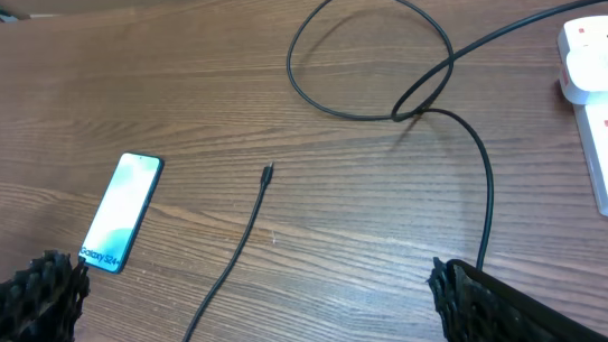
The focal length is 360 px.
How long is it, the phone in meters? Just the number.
0.157

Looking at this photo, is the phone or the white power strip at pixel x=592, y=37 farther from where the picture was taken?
phone

